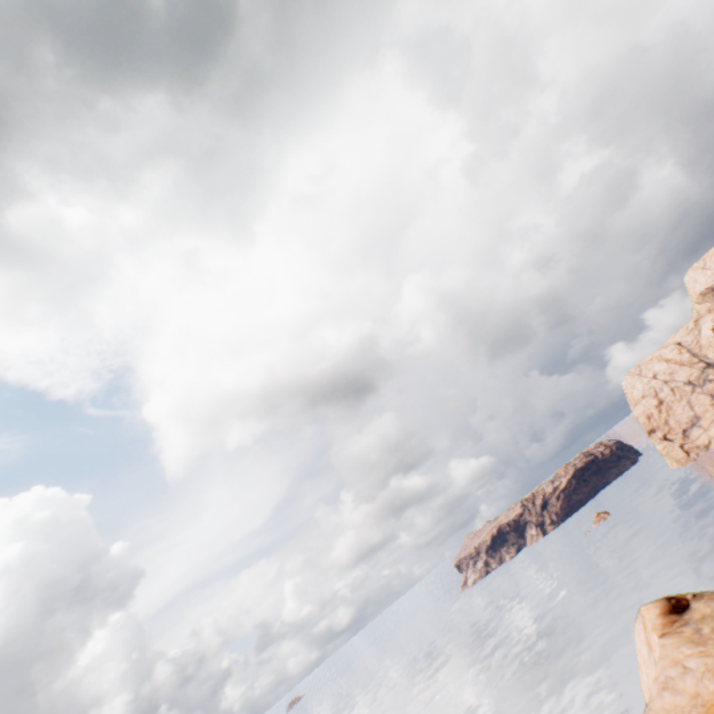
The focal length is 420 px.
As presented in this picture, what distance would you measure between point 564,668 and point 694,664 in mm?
74468

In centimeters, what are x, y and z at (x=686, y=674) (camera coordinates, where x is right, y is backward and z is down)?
(1042, -1466, 1000)

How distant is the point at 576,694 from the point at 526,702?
11.9 metres

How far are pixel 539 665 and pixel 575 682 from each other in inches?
605

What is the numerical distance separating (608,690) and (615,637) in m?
12.9

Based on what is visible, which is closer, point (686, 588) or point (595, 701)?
point (595, 701)

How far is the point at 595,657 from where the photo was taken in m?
69.4

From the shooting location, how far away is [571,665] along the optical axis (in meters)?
72.5

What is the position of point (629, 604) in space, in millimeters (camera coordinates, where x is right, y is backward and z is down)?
(45697, -76648, 41240)

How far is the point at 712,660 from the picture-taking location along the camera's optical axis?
47.3 ft

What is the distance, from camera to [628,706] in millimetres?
54171

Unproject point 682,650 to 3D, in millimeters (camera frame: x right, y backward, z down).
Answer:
(10986, -15582, 9863)

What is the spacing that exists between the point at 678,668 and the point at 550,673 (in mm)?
76311

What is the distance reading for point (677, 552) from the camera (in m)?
80.8

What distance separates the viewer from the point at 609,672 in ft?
207

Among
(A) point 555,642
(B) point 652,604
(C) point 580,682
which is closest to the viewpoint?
(B) point 652,604

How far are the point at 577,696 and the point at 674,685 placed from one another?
211 ft

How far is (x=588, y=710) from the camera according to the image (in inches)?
2320

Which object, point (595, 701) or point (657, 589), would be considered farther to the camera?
point (657, 589)

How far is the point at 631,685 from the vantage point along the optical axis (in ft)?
188

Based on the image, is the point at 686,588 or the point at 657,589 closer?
the point at 686,588

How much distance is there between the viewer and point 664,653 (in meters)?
16.1

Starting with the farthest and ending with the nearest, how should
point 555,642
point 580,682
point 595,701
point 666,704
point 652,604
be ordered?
point 555,642
point 580,682
point 595,701
point 652,604
point 666,704
